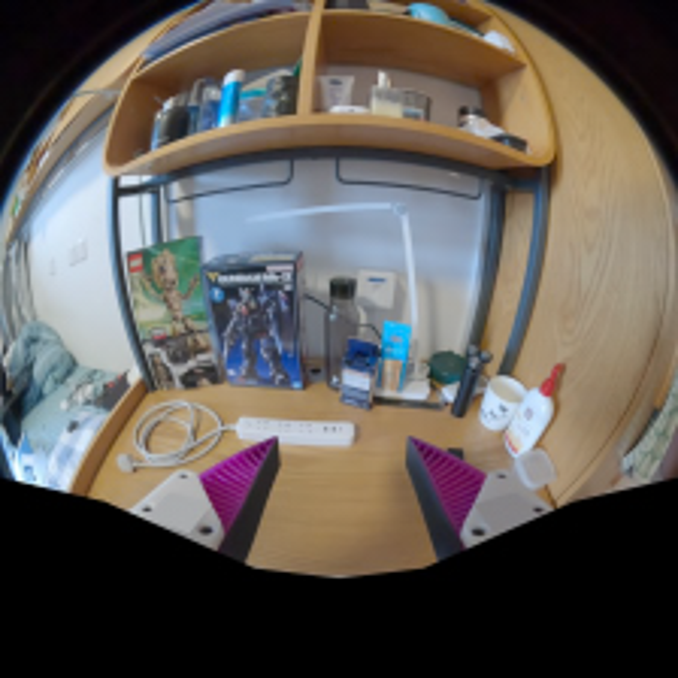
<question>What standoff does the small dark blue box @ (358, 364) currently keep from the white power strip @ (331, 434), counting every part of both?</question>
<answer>7 centimetres.</answer>
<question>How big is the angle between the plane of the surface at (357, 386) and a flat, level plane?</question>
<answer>88 degrees.</answer>
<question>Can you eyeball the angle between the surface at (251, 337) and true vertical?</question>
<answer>3 degrees.</answer>
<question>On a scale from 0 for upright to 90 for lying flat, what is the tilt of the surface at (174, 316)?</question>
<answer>5 degrees.</answer>
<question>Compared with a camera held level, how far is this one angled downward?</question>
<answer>28 degrees.</answer>
